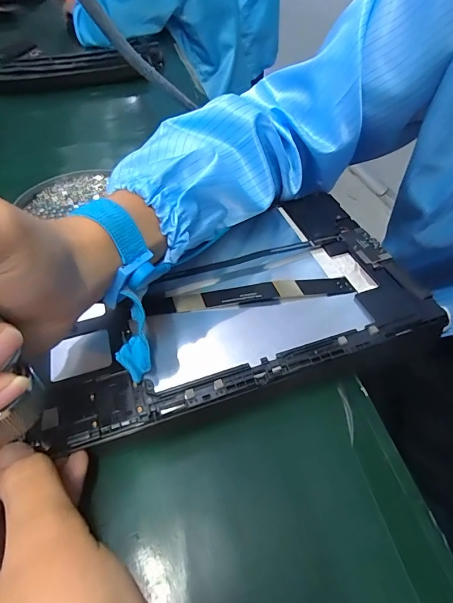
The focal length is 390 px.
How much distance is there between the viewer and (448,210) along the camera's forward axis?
0.270 m

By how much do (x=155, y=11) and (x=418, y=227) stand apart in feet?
2.774

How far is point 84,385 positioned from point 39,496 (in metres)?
0.068

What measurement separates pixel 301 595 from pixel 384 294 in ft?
0.549

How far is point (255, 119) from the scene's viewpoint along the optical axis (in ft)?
0.802

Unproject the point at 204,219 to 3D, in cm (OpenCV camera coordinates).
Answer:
(-1.4, -5.4, 24.5)

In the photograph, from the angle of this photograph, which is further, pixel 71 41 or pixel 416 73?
pixel 71 41

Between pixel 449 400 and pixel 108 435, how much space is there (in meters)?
0.257

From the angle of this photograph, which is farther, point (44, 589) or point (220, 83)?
point (220, 83)

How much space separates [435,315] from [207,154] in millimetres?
166

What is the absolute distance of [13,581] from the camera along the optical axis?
0.120 metres

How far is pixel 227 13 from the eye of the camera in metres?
0.925

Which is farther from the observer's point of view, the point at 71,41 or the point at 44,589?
the point at 71,41

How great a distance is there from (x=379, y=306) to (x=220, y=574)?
0.169m

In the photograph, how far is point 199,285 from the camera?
10.41 inches

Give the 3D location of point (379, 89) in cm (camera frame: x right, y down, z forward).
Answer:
(10.5, -14.6, 24.9)

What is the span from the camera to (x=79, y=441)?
18.9cm

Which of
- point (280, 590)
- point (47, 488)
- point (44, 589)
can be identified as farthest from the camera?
point (280, 590)

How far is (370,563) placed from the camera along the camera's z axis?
8.76 inches

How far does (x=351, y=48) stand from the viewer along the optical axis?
0.796ft

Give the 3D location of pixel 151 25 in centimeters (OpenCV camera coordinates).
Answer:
(-17.5, -64.1, 82.6)

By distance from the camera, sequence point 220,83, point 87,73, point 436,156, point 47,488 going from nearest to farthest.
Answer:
1. point 47,488
2. point 436,156
3. point 87,73
4. point 220,83

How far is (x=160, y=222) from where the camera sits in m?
0.211
